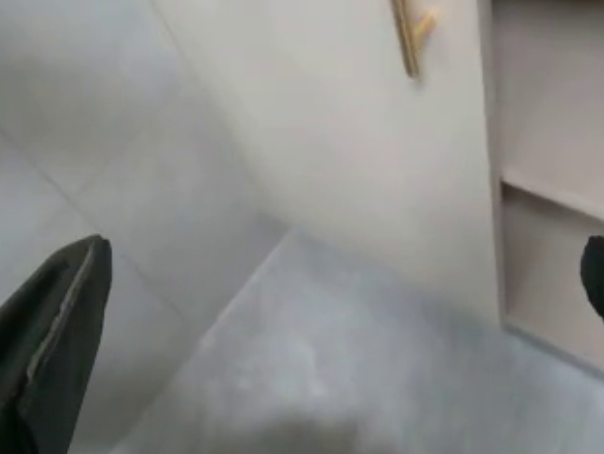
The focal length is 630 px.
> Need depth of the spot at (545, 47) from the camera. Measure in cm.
64.8
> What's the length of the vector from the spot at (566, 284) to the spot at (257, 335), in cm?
48.8
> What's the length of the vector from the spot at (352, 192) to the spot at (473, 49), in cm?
33.0
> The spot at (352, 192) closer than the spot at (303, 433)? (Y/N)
Y
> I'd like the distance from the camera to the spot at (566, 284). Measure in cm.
78.4
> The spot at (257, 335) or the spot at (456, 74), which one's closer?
spot at (456, 74)
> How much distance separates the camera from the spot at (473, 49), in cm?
44.9
